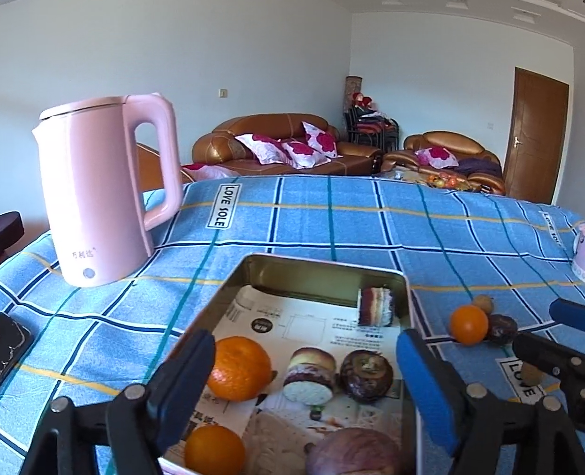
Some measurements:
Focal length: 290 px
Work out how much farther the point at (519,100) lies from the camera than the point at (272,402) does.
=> around 254 centimeters
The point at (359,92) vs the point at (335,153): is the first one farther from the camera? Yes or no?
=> yes
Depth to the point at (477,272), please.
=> around 31 centimeters
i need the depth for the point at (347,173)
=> around 277 centimeters
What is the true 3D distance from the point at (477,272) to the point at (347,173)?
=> around 256 centimeters
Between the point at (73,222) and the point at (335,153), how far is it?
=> around 302 centimeters
